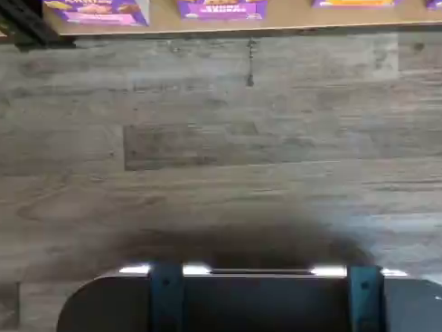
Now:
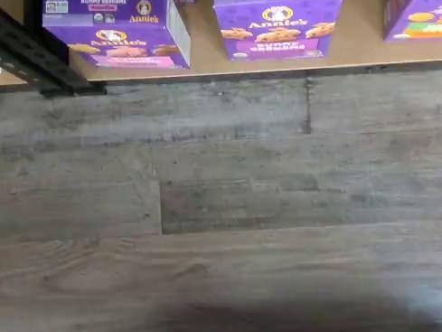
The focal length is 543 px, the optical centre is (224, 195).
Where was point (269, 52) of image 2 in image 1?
[216, 13]
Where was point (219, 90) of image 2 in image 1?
[174, 47]
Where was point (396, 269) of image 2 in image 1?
[320, 199]
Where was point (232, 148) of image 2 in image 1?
[186, 98]
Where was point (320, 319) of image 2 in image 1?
[257, 241]
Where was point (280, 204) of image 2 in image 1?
[226, 146]
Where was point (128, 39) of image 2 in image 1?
out of view
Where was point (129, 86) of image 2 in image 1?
[96, 41]
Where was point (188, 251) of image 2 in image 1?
[147, 185]
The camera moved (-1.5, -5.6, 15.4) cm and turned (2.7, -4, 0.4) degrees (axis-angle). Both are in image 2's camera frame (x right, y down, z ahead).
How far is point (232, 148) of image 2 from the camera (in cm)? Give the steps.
In image 1: (186, 98)
Lens distortion: small
Without the rotation = (186, 98) rotated by (-2.7, 4, -0.4) degrees = (224, 125)
Parallax in y = 125 - 148 = -23 px
Pixels from centre = 125 - 195 = -70 px
Depth = (focal length * move down - pixels from centre * move ahead) / parallax = (543 * (-5.6) - (-70) * 15.4) / (-23) = (-3040.8 - (-1078)) / (-23) = -1962.8 / (-23) = 85.3 cm
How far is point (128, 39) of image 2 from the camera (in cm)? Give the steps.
In image 1: out of view, so can't triangulate
Depth ≈ 63.9 cm
